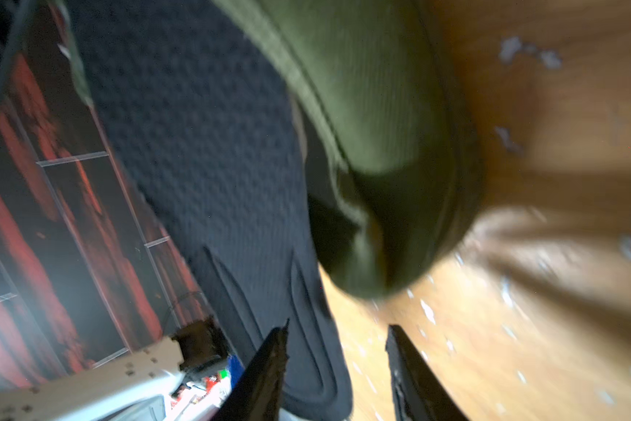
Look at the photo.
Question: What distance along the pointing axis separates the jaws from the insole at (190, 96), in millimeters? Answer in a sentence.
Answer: The fingertips would draw level with the insole at (190, 96) after a forward move of 7 millimeters.

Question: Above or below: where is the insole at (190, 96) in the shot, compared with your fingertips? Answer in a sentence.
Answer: The insole at (190, 96) appears above the fingertips in the shot.

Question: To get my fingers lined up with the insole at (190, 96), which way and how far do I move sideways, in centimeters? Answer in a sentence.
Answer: Laterally, the insole at (190, 96) lies away from the gripper tips by 3.7 centimeters to the left.

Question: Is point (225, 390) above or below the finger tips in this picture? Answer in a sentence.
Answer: In the picture, point (225, 390) is below the finger tips.

